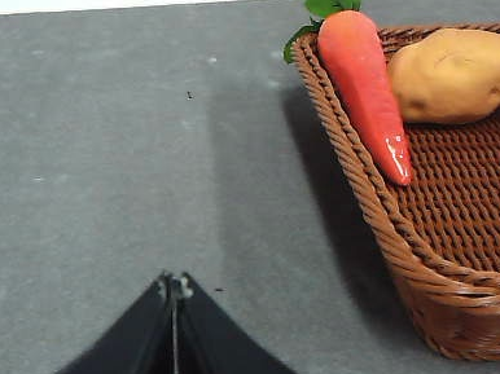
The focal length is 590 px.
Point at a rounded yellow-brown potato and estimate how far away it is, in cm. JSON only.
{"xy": [454, 77], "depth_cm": 37.6}
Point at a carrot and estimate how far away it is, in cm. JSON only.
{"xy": [350, 47], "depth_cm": 38.9}
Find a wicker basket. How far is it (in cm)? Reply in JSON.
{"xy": [479, 237], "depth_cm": 31.1}
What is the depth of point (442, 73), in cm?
37.8
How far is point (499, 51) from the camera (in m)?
0.379
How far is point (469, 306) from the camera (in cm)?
20.4
